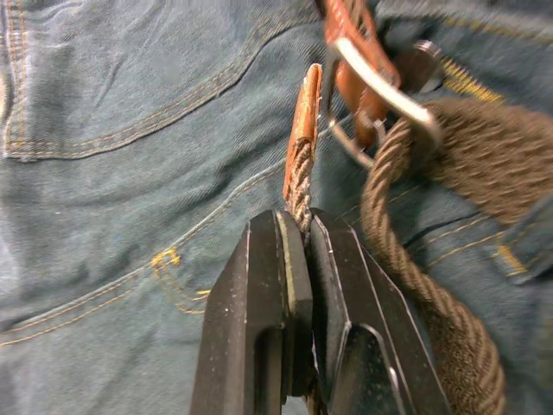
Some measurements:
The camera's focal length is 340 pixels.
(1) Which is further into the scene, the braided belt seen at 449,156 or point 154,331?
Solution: point 154,331
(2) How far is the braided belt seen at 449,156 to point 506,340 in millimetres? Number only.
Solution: 50
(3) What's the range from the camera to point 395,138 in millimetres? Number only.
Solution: 93
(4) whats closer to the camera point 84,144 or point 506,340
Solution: point 506,340
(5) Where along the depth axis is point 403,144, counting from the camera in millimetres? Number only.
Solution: 94
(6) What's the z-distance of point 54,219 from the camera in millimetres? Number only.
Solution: 182
